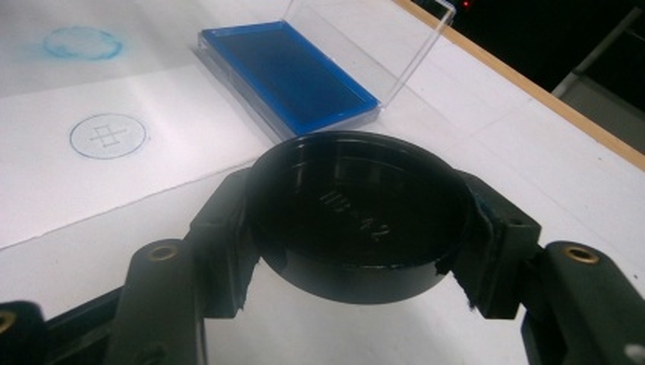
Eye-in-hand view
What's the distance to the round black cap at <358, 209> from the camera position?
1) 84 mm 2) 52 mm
1) 84 mm

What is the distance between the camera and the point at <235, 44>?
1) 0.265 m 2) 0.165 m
1) 0.265 m

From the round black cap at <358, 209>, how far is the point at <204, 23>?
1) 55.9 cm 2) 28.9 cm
2) 28.9 cm

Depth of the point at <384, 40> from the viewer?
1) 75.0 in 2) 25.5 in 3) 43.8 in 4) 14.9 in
4) 14.9 in

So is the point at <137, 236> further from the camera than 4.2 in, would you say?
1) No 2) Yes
2) Yes

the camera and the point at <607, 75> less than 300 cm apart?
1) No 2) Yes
2) Yes

